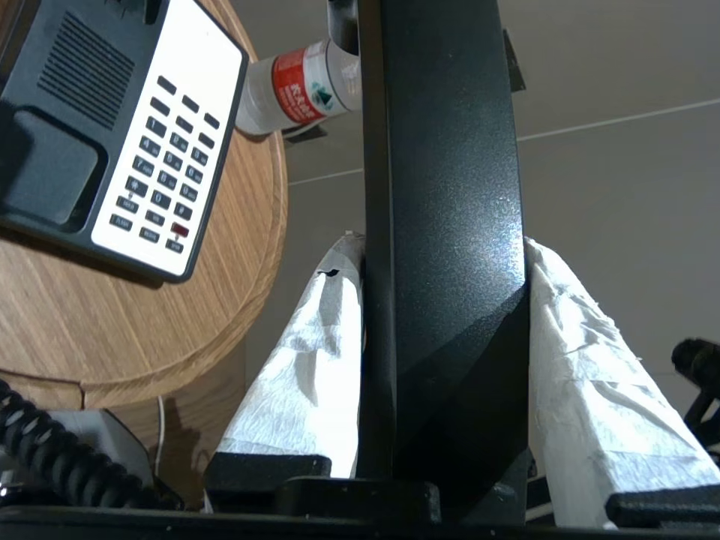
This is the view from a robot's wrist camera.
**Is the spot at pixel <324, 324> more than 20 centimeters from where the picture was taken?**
Nope

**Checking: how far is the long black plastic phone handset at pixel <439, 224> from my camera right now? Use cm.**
Its depth is about 10 centimeters.

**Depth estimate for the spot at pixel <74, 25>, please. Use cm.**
That's 31 centimeters.

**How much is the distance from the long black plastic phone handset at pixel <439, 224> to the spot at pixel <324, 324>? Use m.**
~0.03 meters

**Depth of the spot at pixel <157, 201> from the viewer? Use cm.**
Around 35 centimeters.

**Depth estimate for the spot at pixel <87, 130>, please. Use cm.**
I'd estimate 31 centimeters.

